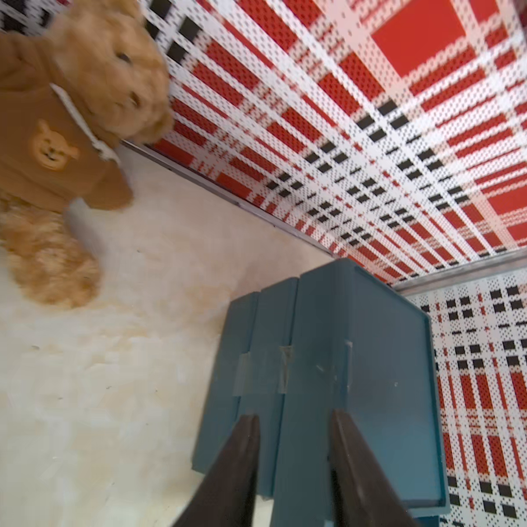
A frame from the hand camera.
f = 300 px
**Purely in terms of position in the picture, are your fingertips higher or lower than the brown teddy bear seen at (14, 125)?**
lower

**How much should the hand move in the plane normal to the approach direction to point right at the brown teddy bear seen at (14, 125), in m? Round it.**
left: 0.23 m, up: 0.07 m

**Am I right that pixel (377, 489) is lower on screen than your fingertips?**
yes

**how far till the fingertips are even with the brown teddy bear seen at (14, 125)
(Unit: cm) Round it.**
20 cm

